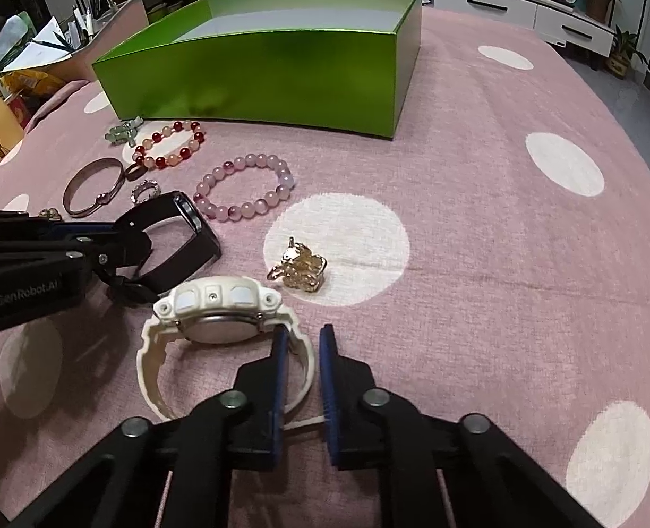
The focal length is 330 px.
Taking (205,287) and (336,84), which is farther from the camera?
(336,84)

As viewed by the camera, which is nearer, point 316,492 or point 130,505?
point 130,505

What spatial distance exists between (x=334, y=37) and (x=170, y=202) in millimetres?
131

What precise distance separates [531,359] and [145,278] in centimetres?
18.0

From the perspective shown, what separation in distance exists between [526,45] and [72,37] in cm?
72.8

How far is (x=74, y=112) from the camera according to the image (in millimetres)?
311

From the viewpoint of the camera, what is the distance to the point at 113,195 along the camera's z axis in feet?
0.658

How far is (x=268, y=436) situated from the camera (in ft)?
0.228

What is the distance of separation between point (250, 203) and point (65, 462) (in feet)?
0.582

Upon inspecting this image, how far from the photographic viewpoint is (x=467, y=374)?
12.2 cm

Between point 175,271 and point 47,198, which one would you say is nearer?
point 175,271

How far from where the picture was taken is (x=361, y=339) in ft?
0.443

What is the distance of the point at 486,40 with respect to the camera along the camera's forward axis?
31.8cm

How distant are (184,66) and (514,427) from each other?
29.3 centimetres

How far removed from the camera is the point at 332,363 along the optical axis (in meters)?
0.100

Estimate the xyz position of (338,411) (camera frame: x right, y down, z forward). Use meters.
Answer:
(0.004, 0.039, 0.079)

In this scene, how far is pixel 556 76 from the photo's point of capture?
26.6cm

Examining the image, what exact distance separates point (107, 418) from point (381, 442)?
13.0cm

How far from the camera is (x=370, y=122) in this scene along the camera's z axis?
7.73 inches

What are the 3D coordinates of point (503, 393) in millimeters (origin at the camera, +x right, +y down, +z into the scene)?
(76, 55, 115)

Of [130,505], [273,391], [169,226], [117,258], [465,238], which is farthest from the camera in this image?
[169,226]

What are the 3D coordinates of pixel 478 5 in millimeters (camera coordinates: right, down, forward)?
(846, -1346, 1178)

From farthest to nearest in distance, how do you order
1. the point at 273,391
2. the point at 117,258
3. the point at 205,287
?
the point at 117,258
the point at 205,287
the point at 273,391
